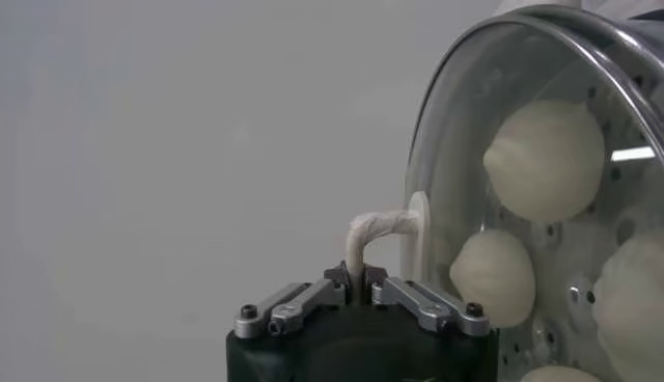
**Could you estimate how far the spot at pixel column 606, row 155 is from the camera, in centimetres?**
The camera is 19.8 centimetres from the spot at pixel column 606, row 155.

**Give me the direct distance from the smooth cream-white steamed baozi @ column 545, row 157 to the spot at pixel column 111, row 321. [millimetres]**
They're about 593 millimetres apart.

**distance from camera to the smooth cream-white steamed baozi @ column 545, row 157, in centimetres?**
I'd say 19.4 centimetres.

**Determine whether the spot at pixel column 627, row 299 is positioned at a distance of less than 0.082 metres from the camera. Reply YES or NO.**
NO

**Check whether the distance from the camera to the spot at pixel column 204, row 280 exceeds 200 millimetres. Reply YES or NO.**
YES

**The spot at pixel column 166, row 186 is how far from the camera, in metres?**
0.511 metres or so.

